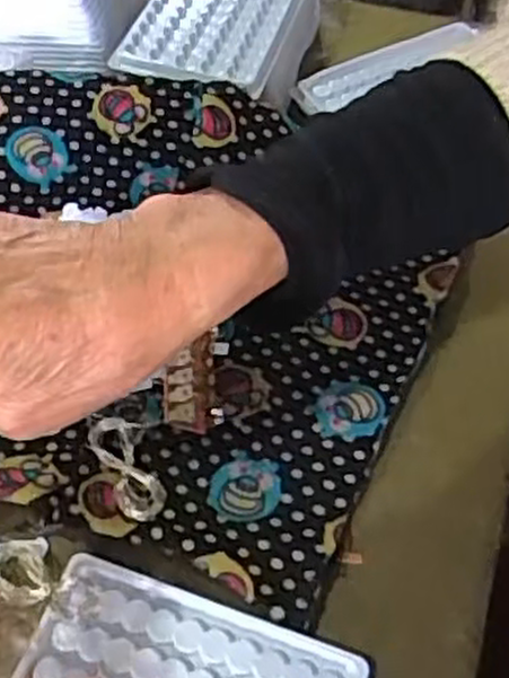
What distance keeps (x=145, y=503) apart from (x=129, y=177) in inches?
7.29

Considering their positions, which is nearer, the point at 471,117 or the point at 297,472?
the point at 471,117

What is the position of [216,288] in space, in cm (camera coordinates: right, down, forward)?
(-1.3, -1.7, 28.8)

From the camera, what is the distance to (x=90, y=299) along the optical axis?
0.274 meters

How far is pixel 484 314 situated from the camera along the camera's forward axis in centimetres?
45.4

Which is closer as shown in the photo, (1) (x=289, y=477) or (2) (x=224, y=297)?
(2) (x=224, y=297)

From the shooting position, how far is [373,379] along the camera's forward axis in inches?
16.93

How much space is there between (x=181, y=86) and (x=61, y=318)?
0.246 m

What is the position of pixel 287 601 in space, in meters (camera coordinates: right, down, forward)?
(0.013, 0.105, 0.363)

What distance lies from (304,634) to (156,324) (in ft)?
0.506

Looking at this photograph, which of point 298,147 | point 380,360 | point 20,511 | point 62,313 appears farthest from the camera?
point 380,360

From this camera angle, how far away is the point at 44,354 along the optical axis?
0.896ft

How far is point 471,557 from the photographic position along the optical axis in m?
0.384

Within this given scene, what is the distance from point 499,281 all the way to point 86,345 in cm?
26.5

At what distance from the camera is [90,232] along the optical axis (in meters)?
0.295

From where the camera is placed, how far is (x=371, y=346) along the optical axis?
1.448 feet

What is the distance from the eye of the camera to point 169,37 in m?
0.508

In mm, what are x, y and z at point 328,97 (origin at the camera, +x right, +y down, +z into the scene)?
(48, -155, 542)

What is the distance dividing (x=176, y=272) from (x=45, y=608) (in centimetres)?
16.4

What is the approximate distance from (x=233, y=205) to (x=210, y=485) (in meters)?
0.151

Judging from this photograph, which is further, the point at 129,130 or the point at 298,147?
the point at 129,130

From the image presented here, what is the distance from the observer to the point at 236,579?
1.211 ft

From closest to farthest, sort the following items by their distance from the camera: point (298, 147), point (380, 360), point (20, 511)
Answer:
1. point (298, 147)
2. point (20, 511)
3. point (380, 360)
